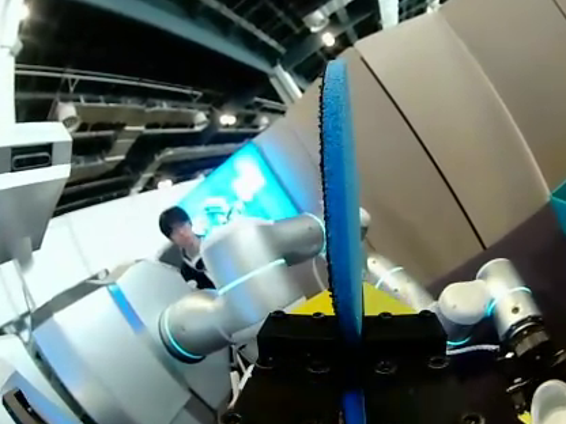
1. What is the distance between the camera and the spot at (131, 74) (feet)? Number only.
12.8
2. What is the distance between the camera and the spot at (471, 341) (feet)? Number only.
1.7
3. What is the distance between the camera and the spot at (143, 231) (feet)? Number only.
10.1
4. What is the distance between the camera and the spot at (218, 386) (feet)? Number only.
1.7
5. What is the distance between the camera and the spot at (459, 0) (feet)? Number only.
4.0
